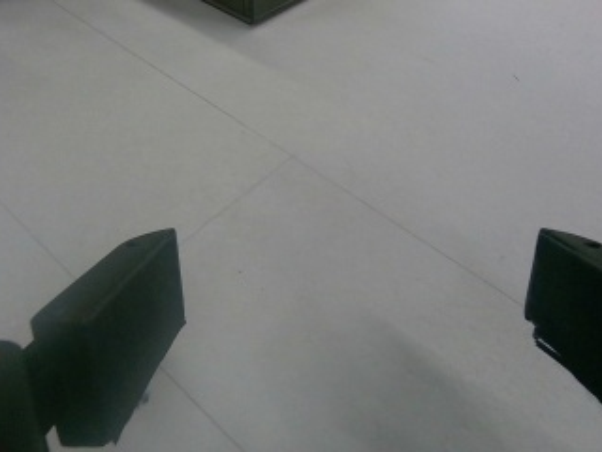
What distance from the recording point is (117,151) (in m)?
0.18

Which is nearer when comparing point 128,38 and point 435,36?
point 128,38

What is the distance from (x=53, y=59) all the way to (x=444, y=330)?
0.750 feet

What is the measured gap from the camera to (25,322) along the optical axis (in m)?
0.14

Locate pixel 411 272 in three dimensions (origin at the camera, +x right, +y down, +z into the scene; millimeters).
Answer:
(43, 18, 156)

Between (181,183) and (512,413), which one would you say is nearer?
(512,413)

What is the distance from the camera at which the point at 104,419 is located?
0.07 m

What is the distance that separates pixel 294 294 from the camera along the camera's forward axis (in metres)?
0.15

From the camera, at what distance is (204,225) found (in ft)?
0.53

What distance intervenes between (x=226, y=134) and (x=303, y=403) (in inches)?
4.82

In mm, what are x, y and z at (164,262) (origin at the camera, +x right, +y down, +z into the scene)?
(-29, 8, 89)

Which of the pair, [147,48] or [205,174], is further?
[147,48]

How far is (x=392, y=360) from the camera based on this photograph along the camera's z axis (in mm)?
137

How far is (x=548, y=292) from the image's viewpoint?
0.08m

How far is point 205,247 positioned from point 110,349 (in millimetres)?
90

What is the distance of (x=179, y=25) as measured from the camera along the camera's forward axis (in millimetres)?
241

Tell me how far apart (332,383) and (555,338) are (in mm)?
70

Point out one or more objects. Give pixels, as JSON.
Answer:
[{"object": "box", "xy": [249, 6]}]
